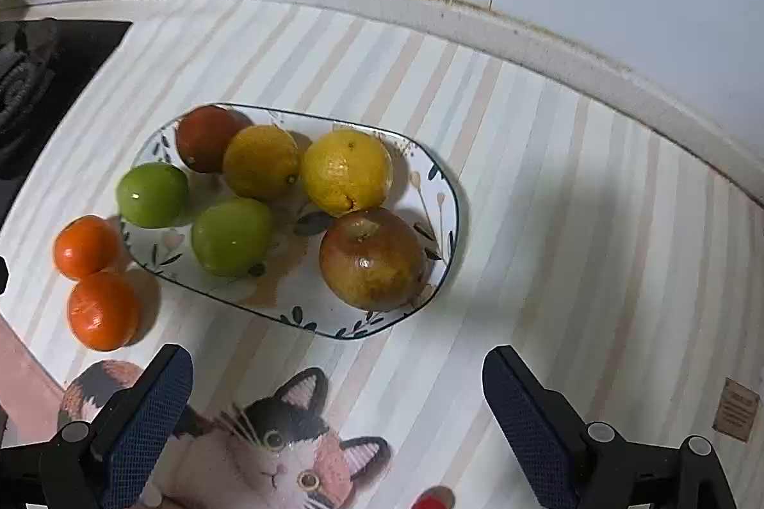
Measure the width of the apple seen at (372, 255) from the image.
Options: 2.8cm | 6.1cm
6.1cm
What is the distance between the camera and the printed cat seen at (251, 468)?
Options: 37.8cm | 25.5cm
25.5cm
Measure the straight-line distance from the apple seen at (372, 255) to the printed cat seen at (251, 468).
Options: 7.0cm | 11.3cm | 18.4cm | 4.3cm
18.4cm
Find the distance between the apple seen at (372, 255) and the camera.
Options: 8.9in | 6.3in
8.9in
